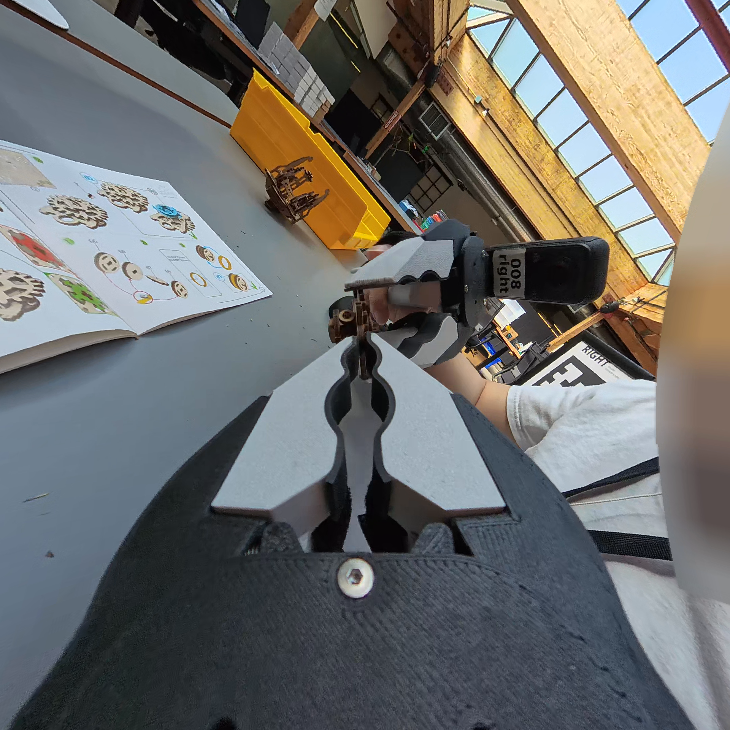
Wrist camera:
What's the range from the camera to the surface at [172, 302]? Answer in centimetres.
Around 20.2 cm.
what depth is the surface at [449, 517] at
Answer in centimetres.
About 6.3 cm.
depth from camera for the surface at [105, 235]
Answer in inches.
Roughly 7.8 in from the viewpoint.
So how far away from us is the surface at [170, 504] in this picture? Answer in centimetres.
It's 6.5 cm away.
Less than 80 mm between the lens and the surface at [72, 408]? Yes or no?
no
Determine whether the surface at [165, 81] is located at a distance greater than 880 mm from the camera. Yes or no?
no
